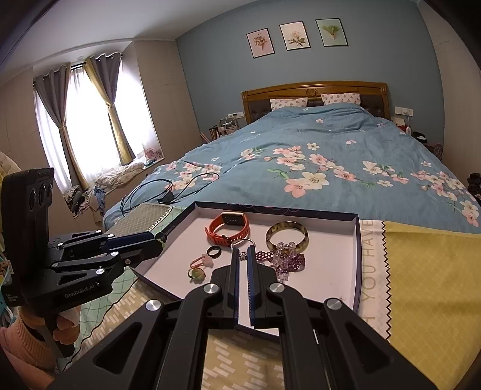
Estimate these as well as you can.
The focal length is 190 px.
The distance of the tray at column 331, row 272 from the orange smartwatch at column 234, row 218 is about 17.5 cm.
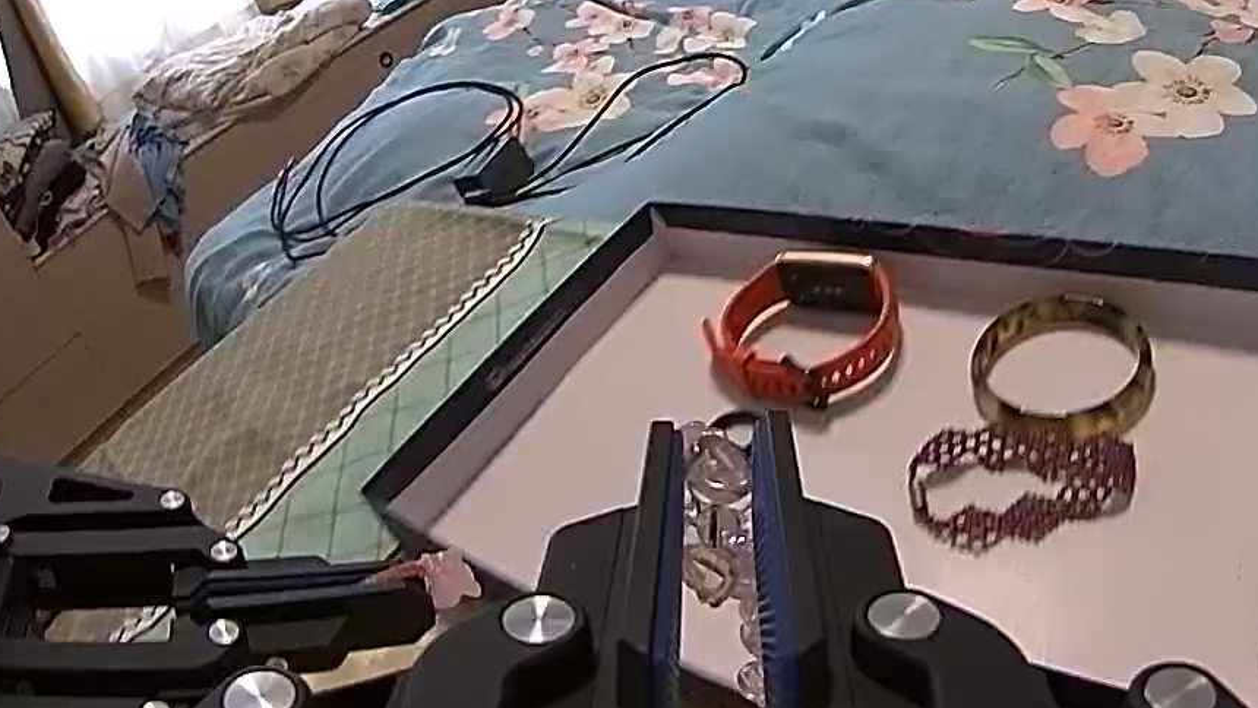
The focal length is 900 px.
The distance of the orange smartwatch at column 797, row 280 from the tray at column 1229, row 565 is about 19.3 cm.
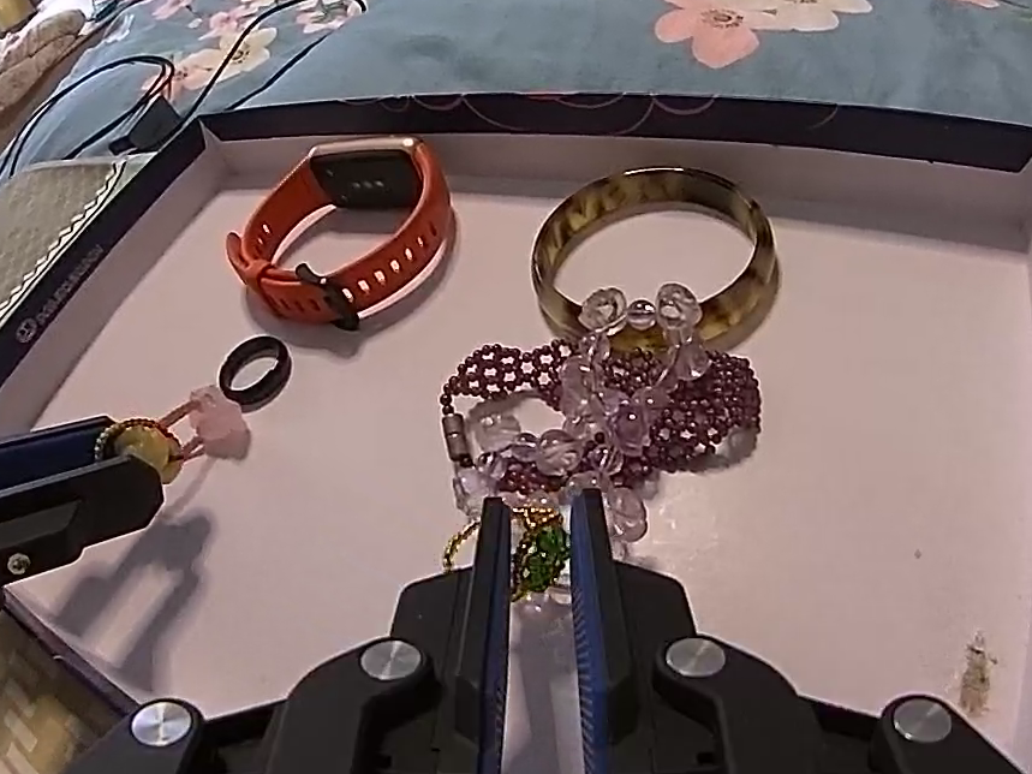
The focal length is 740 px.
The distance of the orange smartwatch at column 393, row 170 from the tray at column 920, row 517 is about 17.4 cm.
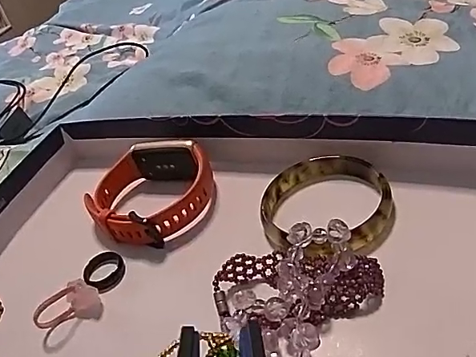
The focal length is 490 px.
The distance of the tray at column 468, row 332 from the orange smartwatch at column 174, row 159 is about 17.5 cm.
